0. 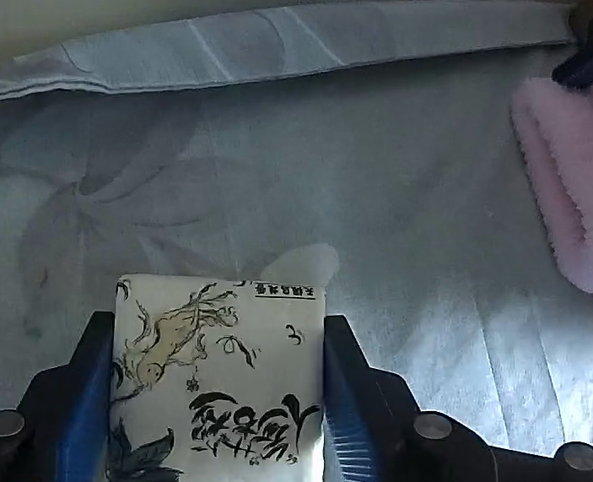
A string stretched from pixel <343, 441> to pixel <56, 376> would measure 5.6 cm.
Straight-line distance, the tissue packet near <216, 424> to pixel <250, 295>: 2.8 cm.
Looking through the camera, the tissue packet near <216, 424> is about 10.0 cm away.
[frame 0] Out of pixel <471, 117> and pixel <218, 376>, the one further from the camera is pixel <471, 117>.
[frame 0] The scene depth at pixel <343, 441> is 9.6 cm.
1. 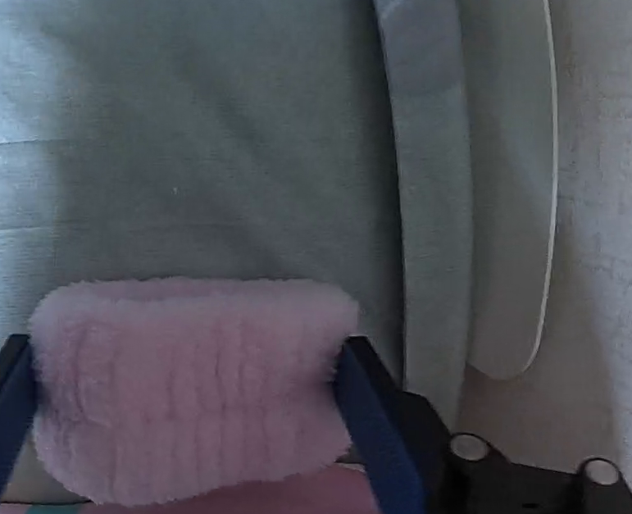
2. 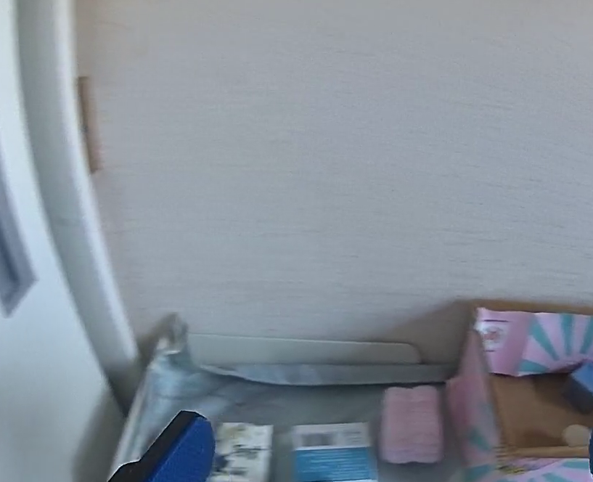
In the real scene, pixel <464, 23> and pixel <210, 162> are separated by 23.0 cm, point to point.
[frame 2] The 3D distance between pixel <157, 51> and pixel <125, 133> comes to 7.6 cm.
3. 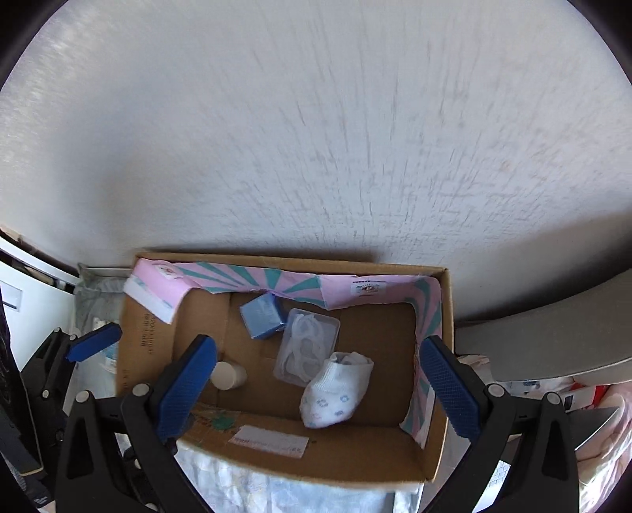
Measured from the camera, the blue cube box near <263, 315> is 26.4 cm away.
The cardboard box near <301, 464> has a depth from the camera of 15.4 cm.
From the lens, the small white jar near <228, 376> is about 25.5 cm away.
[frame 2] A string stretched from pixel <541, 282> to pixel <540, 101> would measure 18.1 cm.
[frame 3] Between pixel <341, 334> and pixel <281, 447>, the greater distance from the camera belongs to pixel <341, 334>.
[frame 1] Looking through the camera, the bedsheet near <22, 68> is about 10.1 cm away.
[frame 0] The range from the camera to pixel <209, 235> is 13.8 cm.
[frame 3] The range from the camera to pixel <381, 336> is 24.6 cm.
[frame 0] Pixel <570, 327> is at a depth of 16.0 cm.
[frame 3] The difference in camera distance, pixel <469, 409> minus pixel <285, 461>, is -9.9 cm.
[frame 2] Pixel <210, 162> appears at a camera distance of 37.6 cm.
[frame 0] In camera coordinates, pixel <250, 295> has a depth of 11.1 cm.
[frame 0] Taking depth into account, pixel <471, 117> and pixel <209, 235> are 10.7 cm apart.
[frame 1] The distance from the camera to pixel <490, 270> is 16.5 cm.
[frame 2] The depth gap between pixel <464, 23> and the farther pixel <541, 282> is 9.6 cm.
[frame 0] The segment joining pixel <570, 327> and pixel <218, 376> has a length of 12.4 cm.
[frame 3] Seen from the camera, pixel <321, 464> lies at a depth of 15.5 cm.
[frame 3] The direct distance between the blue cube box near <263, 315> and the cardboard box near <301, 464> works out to 16.4 cm.
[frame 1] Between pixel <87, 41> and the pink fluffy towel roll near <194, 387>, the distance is 8.7 cm.
